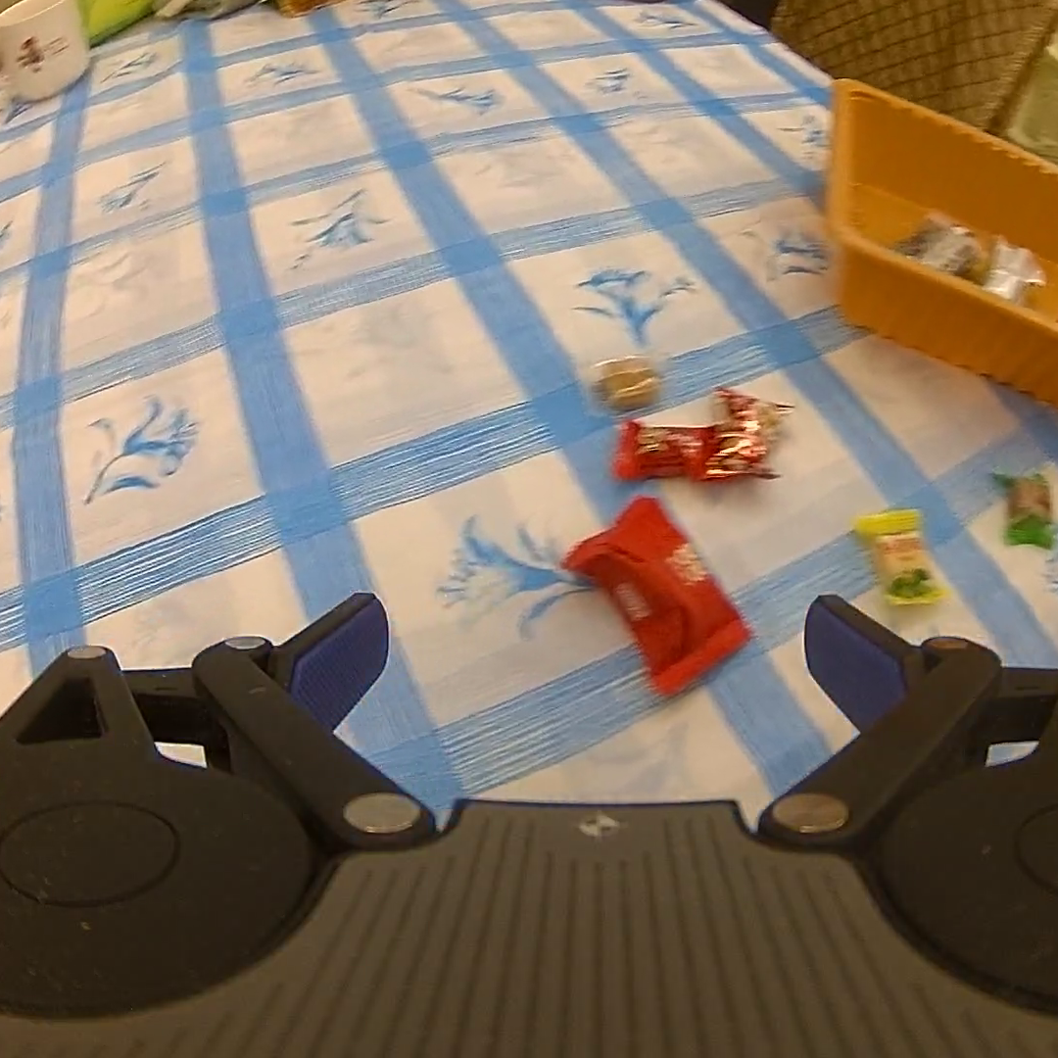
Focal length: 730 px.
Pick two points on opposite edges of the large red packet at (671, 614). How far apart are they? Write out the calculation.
Physical size ≈ 6.2 cm
Endpoints: (608, 529), (711, 667)
Size in pixels = sqrt((711 - 608)^2 + (667 - 529)^2) = 172 px
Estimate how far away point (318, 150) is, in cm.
42.0
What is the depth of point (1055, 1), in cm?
67.2
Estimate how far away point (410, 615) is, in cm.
25.0
